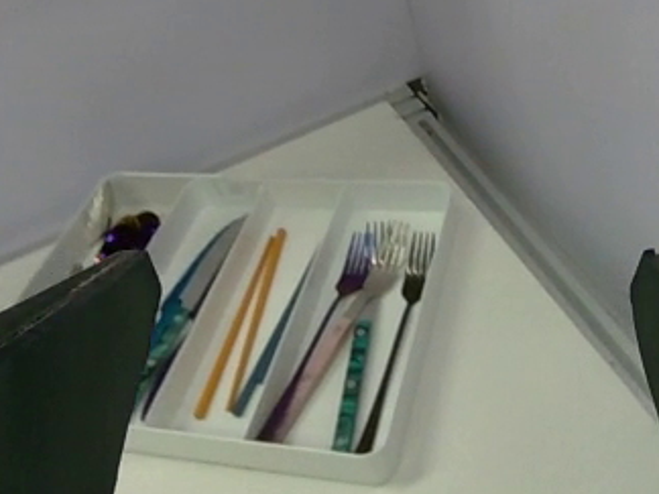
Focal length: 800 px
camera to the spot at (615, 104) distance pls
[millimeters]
507 mm
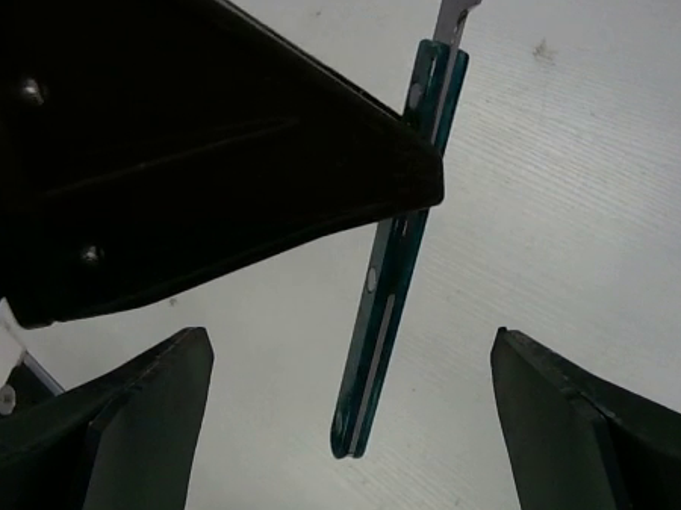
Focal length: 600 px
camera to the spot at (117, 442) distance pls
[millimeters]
93 mm
